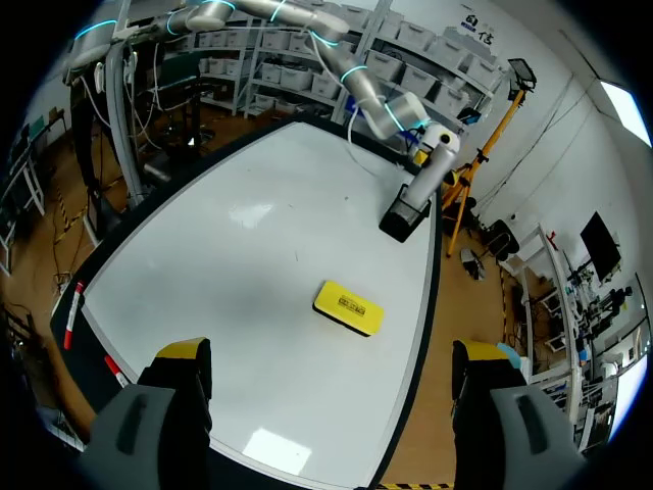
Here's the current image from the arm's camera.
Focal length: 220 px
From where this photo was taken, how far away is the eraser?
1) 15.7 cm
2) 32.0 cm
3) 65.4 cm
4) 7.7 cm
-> 2
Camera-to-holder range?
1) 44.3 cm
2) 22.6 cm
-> 1
